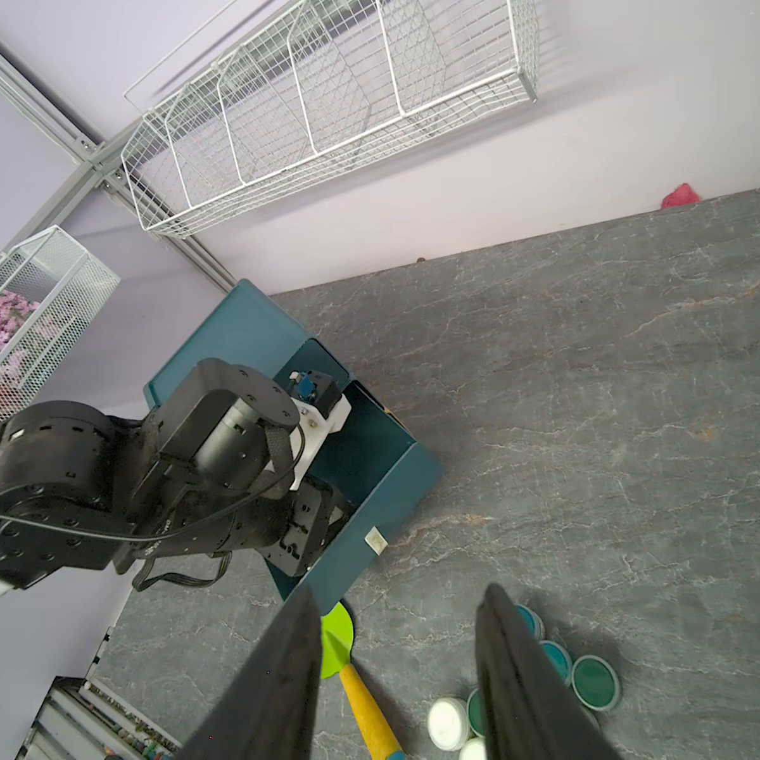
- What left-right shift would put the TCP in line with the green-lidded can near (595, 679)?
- 6.1 inches to the right.
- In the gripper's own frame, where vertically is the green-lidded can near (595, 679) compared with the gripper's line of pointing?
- 10.3 inches down.
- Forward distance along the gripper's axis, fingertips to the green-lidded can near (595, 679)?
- 5.3 inches.
